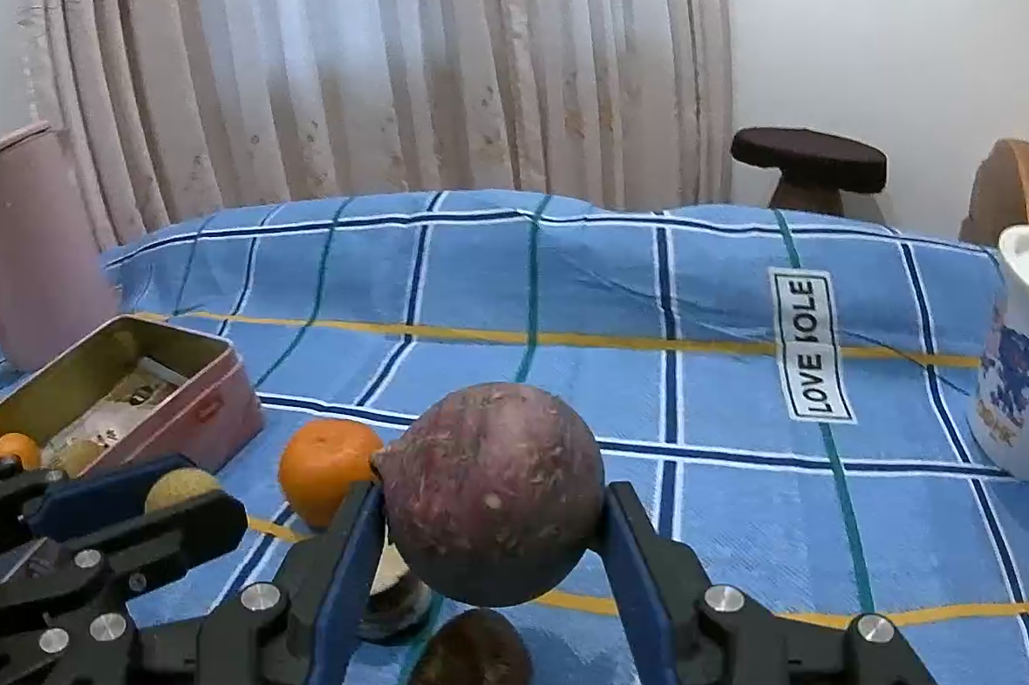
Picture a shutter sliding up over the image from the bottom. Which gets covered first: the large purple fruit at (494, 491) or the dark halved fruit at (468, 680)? The dark halved fruit
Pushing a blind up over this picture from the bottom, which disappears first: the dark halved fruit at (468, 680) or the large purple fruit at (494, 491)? The dark halved fruit
